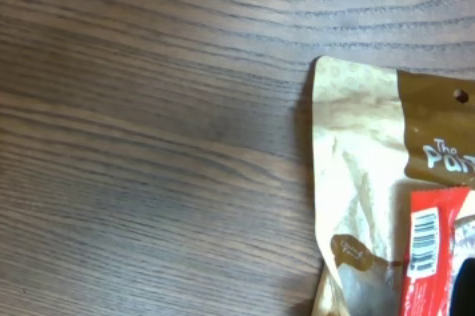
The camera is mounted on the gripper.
Query: To drag a selection box from the center of the white barcode at 426,218 to the center of the tan snack pouch at 416,131 in top-origin pixel coordinates, would the y displacement be positive or negative?
Result: negative
Query: Which edge of the white barcode at 426,218, left or right as the camera sees it, should a person grab to hold it at the end nearest the gripper?
Result: left
Query: In the camera's view, shifting the gripper which way, right or left, would narrow the sideways gap to the white barcode at 426,218?
Result: right
